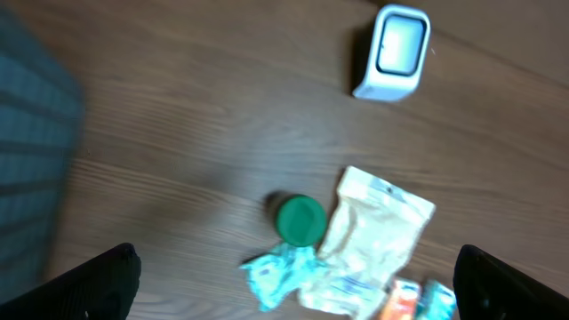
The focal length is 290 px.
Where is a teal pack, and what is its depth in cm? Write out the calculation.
Pixel: (281, 269)
Opposite edges: (251, 290), (315, 255)
Size in the image = sqrt((315 - 251)^2 + (290 - 255)^2) = 73 px
Physical size ≈ 10.8 cm
Depth = focal length * physical size / size in the image = 290 * 10.8 / 73 = 42.9 cm
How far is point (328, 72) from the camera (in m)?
0.477
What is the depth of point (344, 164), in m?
0.477
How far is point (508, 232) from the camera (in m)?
0.553
